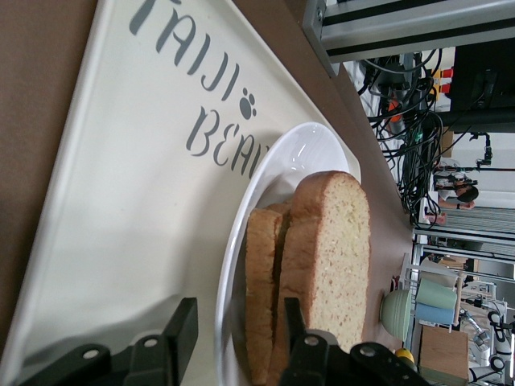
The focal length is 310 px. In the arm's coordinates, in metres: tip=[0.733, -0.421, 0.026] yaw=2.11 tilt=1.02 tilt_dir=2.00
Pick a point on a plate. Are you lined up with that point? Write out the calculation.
Plate: pixel (302, 157)
Going straight down, the gripper lands at: (201, 301)
Error right in the image ≈ 0.098 m
Error up in the image ≈ 0.076 m
Image right, in the arm's axes = (cos(yaw), sin(yaw)) = (cos(2.11), sin(2.11)) = (-0.513, 0.858)
Image up, in the arm's axes = (-sin(yaw), cos(yaw)) = (-0.858, -0.513)
Move = error right · image right + error up · image up = 0.098 · (-0.513, 0.858) + 0.076 · (-0.858, -0.513) = (-0.115, 0.045) m
Target = tip + move = (0.733, -0.421) + (-0.115, 0.045) = (0.618, -0.376) m
Length of the move = √((-0.115)² + 0.045²) = 0.123 m
Lined up (within 0.02 m)? 0.123 ≥ 0.02, so no
